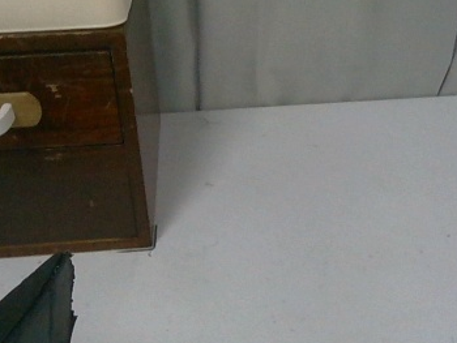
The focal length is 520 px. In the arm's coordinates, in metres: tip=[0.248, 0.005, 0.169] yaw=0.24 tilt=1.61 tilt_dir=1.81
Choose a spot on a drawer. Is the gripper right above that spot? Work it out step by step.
Drawer: at (71, 86)
Going straight down, the gripper lands: below the image
Offset right in the image ≈ -0.127 m
Offset up in the image ≈ 0.290 m
Image right, in the arm's axes = (cos(yaw), sin(yaw)) = (cos(0.24), sin(0.24)) = (0.971, 0.238)
Image up, in the arm's axes = (-sin(yaw), cos(yaw)) = (-0.238, 0.971)
Move = offset right × image right + offset up × image up = -0.127 × (0.971, 0.238) + 0.290 × (-0.238, 0.971) = (-0.192, 0.251) m
Goal = tip + move = (0.248, 0.005) + (-0.192, 0.251) = (0.056, 0.256) m
Length of the move = √((-0.192)² + 0.251²) = 0.316 m
Lined up (within 0.02 m)? 0.316 ≥ 0.02, so no
